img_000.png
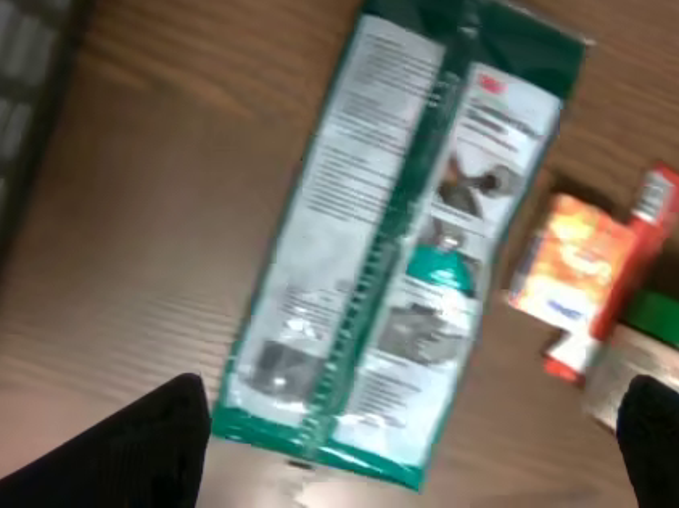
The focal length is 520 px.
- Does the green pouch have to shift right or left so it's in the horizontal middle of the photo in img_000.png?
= left
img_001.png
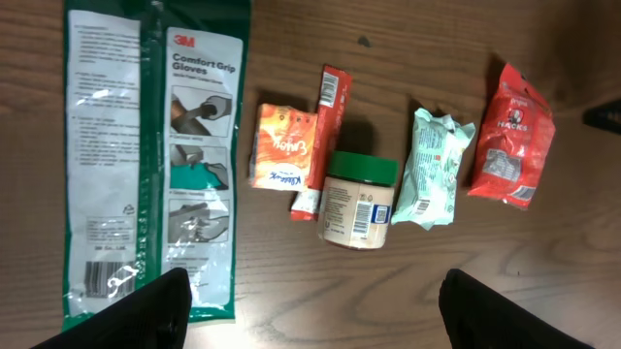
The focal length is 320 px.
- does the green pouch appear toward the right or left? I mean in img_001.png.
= left
